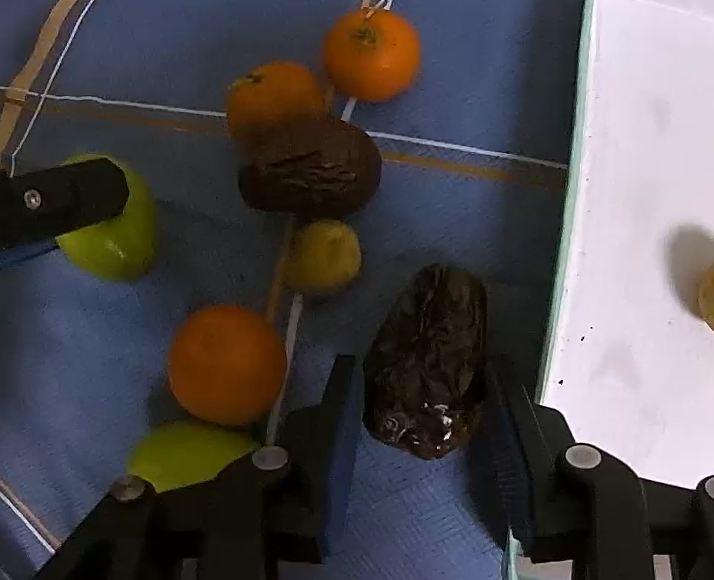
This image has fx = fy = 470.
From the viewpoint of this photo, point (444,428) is 11.4 centimeters away.
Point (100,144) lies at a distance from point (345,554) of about 20.5 centimeters.
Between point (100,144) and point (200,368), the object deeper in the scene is point (100,144).
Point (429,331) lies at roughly 12.5 centimeters from the camera.
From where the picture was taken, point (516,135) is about 15.1 centimeters away.
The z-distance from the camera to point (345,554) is 14.3 centimeters.
